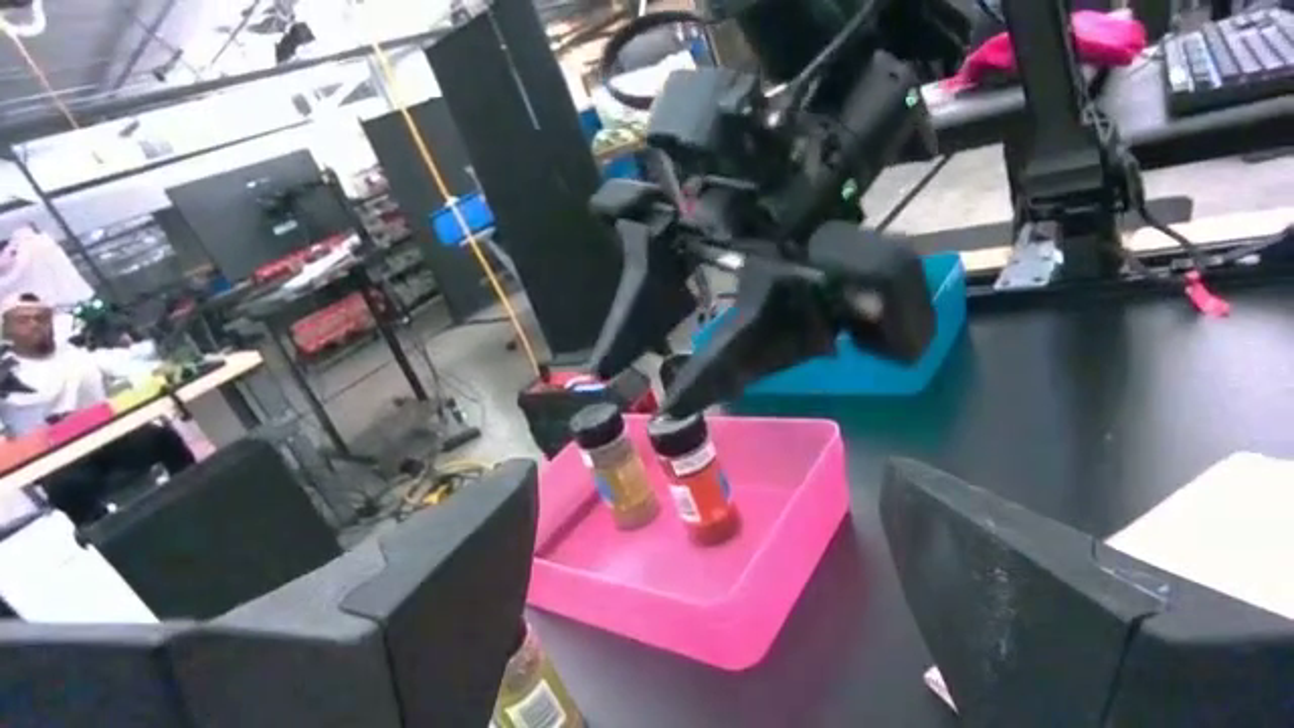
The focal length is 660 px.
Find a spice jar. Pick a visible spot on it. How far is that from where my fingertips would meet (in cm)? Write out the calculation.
Where the fingertips would meet: at (713, 484), depth ≈ 11.0 cm
Spice jar: at (603, 443), depth ≈ 53.8 cm
Forward = object depth - fingertip depth = 53.8 - 11.0 = 42.8 cm
Right of the fingertips ≈ -5.1 cm
Down from the fingertips ≈ 4.1 cm
Distance = sqrt(forward^2 + right^2 + down^2) = sqrt(42.8^2 + (-5.1)^2 + 4.1^2) = 43.3 cm
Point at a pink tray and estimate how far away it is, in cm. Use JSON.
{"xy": [720, 603], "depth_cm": 36.6}
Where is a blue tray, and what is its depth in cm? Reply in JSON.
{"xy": [852, 373], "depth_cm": 61.9}
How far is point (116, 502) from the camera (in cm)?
236.9
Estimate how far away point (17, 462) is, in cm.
205.4
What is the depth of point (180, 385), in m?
2.451
